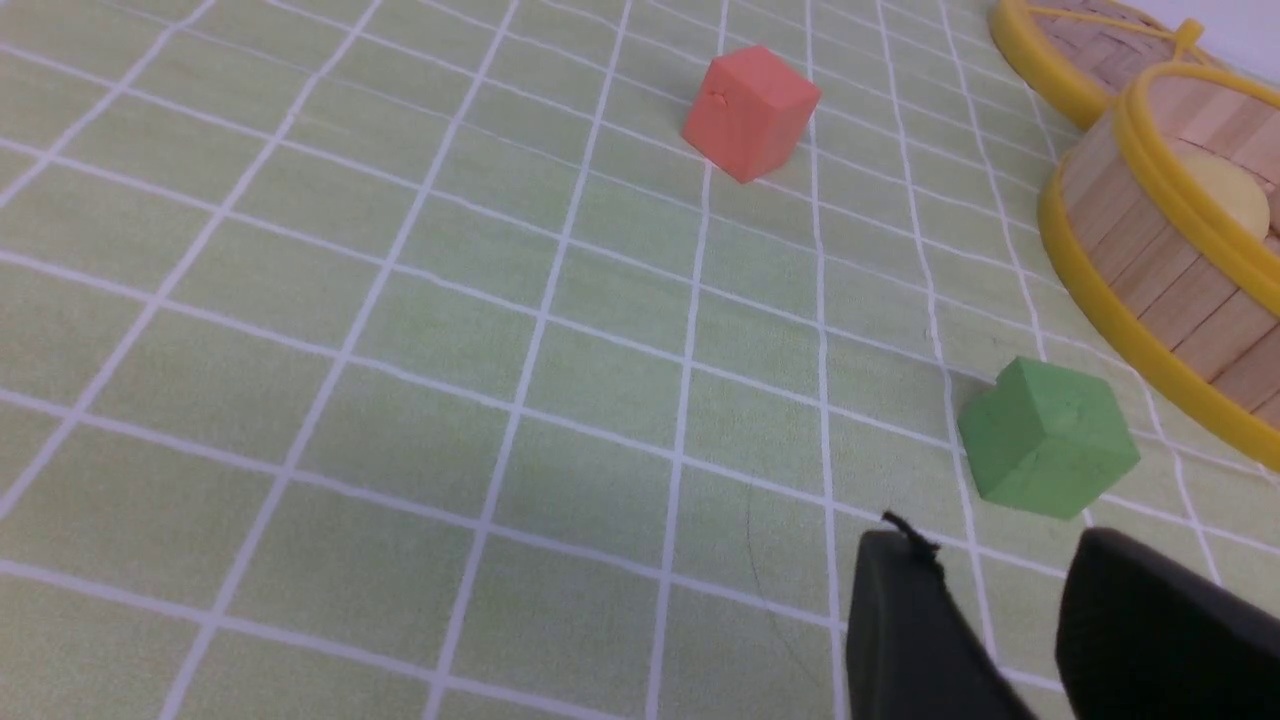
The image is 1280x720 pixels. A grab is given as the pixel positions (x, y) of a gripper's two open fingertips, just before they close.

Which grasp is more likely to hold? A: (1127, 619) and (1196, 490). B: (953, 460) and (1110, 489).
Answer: B

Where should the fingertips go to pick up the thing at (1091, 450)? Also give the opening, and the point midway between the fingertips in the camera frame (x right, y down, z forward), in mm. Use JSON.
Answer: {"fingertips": [[938, 390], [1116, 515]], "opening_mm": 67, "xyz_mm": [124, 26, 297]}

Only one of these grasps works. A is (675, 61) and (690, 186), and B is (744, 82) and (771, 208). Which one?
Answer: B

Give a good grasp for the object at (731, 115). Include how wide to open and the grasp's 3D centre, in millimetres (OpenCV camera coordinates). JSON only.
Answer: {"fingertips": [[690, 94], [793, 176]], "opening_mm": 56, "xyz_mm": [39, -96, 367]}

